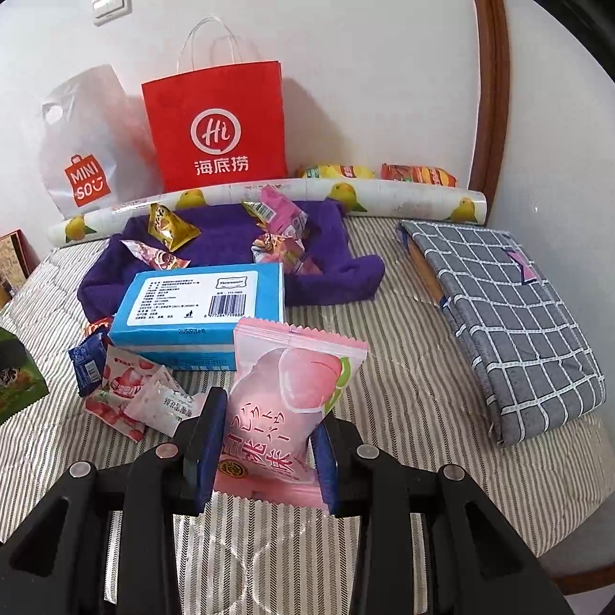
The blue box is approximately ten centimetres in width.
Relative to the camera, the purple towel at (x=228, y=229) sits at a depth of forty-five centimetres.
